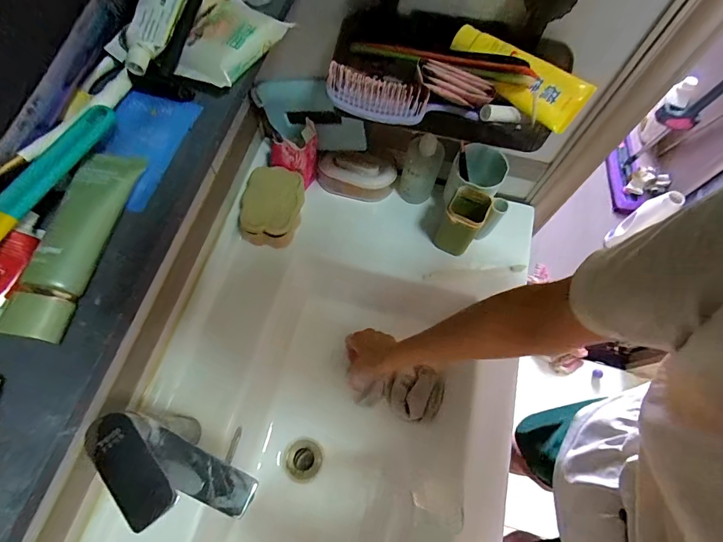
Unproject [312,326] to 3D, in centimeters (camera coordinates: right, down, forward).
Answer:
(-8.8, 10.1, 70.7)

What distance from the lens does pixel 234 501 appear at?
373mm

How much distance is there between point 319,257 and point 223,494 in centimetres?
37.9

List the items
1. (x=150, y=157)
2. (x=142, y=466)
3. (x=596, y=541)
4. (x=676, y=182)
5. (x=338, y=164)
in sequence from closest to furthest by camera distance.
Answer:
(x=150, y=157)
(x=142, y=466)
(x=596, y=541)
(x=338, y=164)
(x=676, y=182)

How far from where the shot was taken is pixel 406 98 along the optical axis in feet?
1.376

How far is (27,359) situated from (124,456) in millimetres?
170

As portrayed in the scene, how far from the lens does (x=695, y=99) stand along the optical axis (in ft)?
3.870

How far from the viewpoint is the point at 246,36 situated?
1.030 feet

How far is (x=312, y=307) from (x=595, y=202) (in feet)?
4.223

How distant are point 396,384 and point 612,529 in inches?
13.87

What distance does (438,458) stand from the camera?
2.267 feet

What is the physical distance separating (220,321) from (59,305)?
44.9 cm

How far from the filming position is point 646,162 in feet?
4.725

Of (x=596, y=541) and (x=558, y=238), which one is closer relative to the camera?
(x=596, y=541)

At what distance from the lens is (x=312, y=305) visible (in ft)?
2.297

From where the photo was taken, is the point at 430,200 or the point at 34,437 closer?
the point at 34,437

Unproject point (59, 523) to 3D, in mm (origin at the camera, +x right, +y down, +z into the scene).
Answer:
(-376, 314, 485)

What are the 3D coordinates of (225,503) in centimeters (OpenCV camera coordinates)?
(-12.9, 22.1, 37.0)

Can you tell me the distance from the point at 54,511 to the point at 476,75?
0.716 m

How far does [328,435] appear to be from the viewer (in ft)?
2.260

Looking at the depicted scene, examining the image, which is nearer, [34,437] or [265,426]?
[34,437]

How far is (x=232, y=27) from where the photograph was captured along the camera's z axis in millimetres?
317

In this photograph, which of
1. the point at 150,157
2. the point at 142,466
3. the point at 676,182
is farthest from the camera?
the point at 676,182
